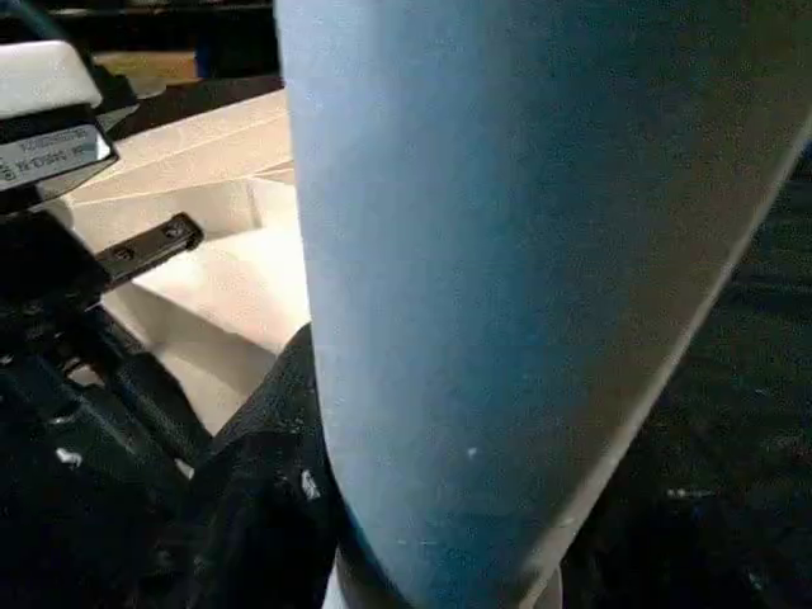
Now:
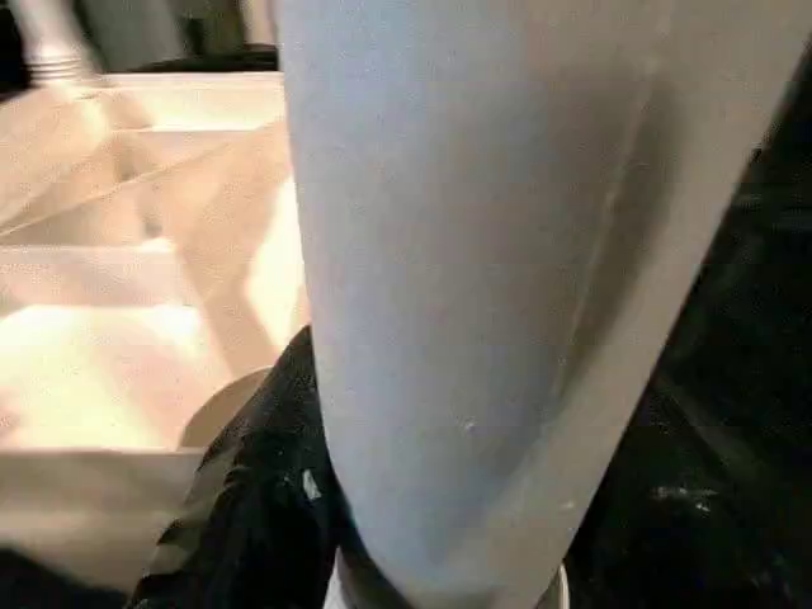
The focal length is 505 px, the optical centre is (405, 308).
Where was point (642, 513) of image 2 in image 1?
on the gripper
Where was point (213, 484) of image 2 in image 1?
on the gripper
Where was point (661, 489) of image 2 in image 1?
on the gripper
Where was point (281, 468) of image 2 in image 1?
on the gripper
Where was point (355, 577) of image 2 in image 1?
on the gripper
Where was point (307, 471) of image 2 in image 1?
on the gripper
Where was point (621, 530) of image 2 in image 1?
on the gripper
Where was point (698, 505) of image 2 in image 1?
on the gripper
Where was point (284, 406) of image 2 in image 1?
on the gripper
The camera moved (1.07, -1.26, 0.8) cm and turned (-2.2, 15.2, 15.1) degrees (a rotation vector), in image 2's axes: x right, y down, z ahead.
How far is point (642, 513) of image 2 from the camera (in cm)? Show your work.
Same point in image 1: it moves with the camera, so can't triangulate
Depth ≈ 6.4 cm
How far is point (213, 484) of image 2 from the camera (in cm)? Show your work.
Same point in image 1: it moves with the camera, so can't triangulate
Depth ≈ 5.9 cm
